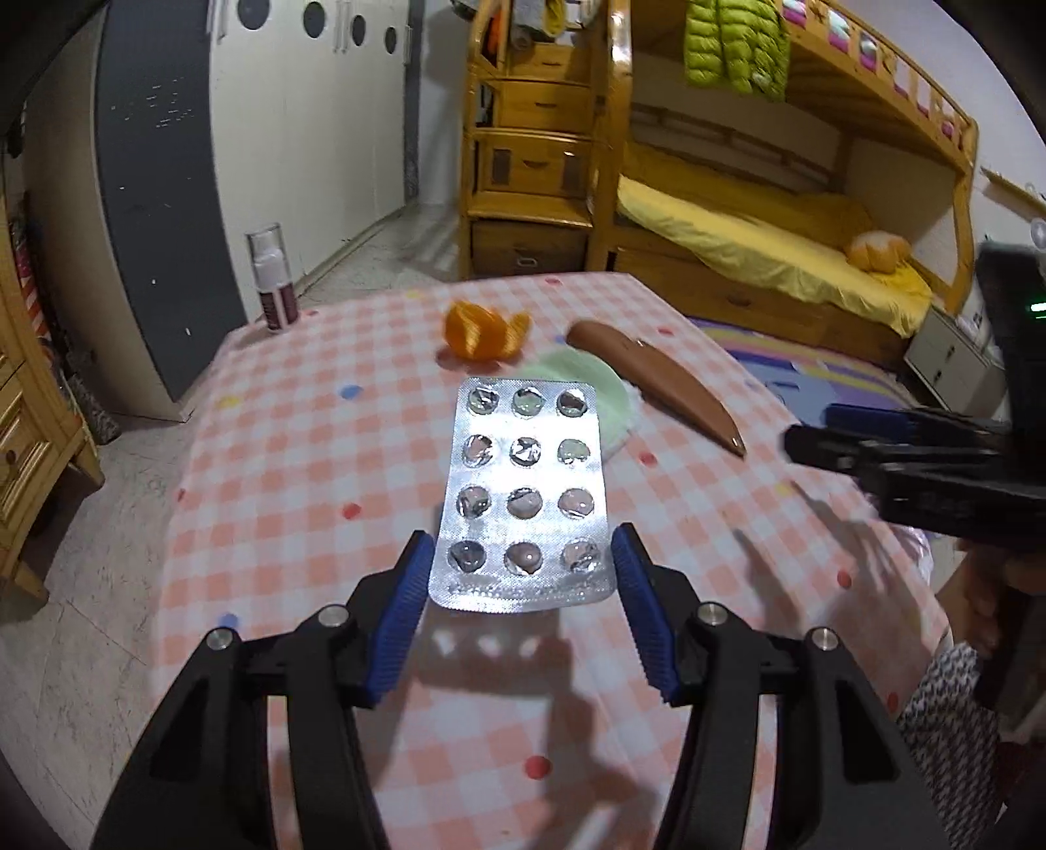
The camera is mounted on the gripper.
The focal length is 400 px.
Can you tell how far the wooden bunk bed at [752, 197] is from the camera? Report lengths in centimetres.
172.2 cm
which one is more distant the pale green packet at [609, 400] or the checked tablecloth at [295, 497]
the pale green packet
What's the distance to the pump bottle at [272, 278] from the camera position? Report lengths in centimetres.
27.0 cm
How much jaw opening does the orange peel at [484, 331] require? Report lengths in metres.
0.038 m
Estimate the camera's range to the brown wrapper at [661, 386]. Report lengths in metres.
0.251 m
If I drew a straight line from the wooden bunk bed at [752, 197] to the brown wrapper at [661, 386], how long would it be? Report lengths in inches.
93.0 in
